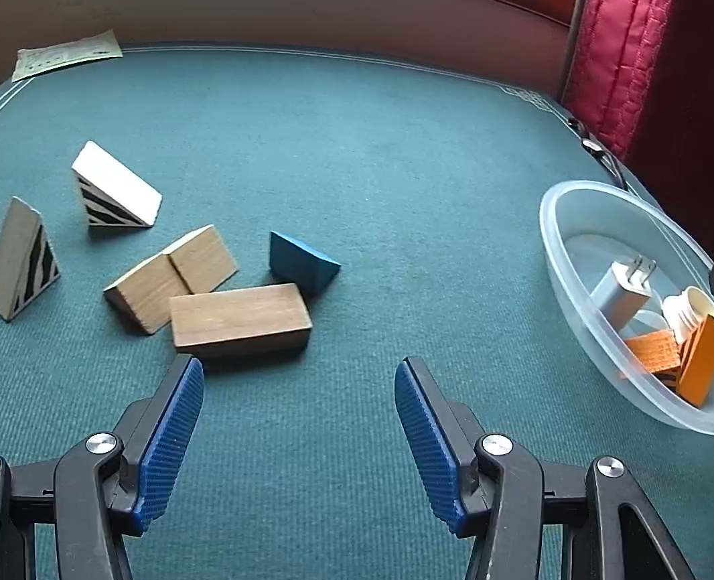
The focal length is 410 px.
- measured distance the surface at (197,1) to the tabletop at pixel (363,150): 381 mm
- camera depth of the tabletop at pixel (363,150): 312 mm
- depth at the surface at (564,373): 206 mm
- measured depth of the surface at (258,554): 122 mm
